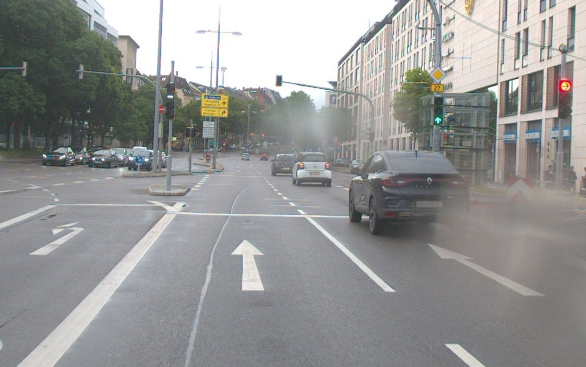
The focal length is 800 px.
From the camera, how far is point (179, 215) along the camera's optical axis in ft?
62.3

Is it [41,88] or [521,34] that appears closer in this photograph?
[521,34]

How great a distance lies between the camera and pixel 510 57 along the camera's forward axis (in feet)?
204

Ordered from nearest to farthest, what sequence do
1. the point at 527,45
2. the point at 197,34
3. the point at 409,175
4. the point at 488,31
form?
the point at 409,175
the point at 527,45
the point at 488,31
the point at 197,34

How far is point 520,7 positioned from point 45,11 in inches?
1551

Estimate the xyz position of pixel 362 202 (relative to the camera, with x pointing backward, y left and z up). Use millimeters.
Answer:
(-17063, -1465, -386)

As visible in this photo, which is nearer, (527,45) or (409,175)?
(409,175)

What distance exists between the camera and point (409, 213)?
14.4m

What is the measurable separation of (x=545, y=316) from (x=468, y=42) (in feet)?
226

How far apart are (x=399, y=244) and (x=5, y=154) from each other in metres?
59.4

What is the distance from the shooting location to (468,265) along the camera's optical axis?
1164 centimetres

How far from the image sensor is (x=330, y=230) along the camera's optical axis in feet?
52.9

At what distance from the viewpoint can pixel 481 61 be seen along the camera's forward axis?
69828 millimetres

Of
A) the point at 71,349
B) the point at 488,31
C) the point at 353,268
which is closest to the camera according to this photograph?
the point at 71,349

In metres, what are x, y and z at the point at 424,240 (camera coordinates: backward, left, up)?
(-14.69, -2.37, -0.97)

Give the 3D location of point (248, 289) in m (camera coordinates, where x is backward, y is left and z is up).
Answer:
(-9.31, 0.52, -1.16)

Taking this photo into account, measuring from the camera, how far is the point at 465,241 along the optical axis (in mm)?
14608

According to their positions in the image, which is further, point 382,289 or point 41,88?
point 41,88

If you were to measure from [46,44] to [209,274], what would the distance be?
68.5 m

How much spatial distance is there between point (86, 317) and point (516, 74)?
57.0 m

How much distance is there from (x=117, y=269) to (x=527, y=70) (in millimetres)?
52344

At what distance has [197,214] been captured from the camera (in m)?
19.2

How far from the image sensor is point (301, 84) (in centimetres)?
5465
